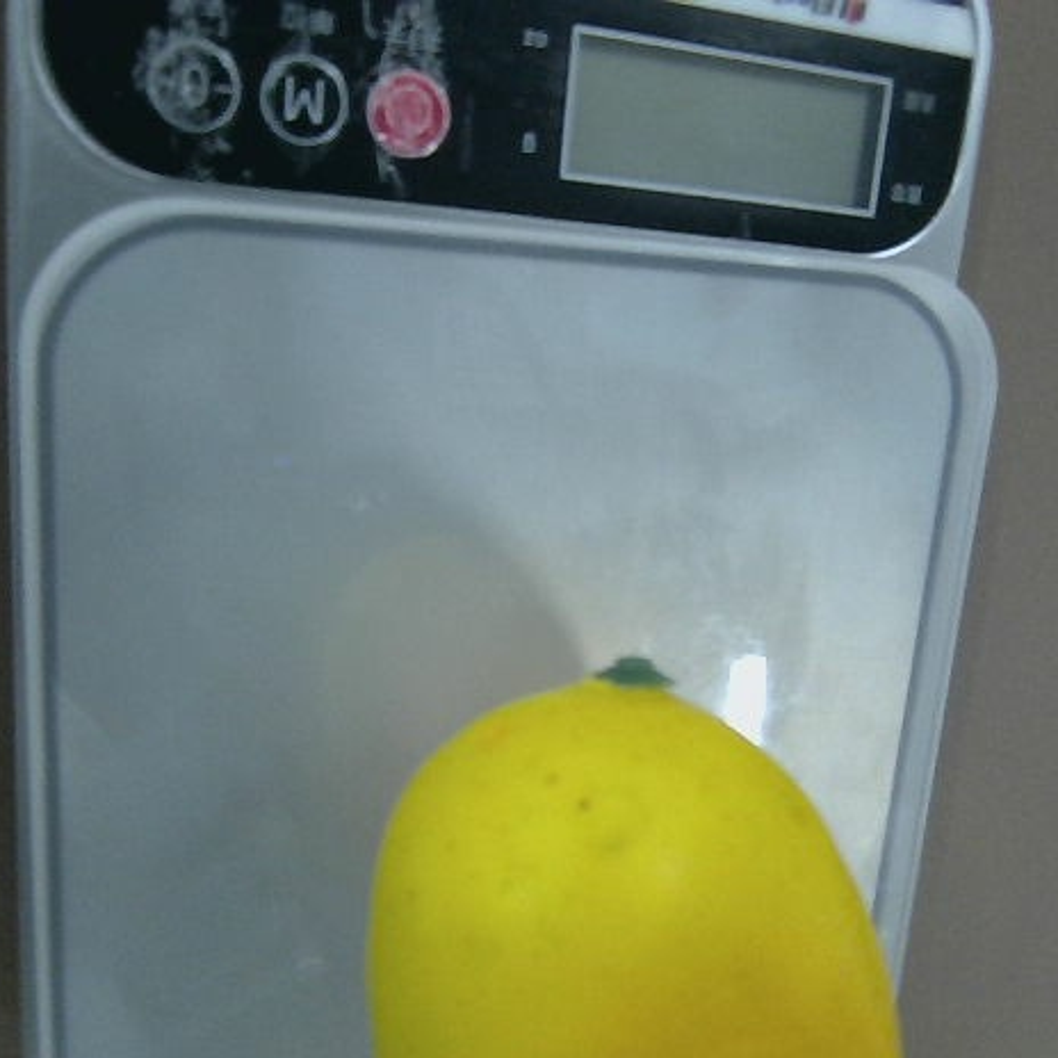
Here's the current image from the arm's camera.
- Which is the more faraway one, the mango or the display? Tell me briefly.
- That would be the display.
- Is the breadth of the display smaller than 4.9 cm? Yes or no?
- Yes
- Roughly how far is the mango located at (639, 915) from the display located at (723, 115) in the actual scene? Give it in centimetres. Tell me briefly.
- Somewhere around 11.5 cm.
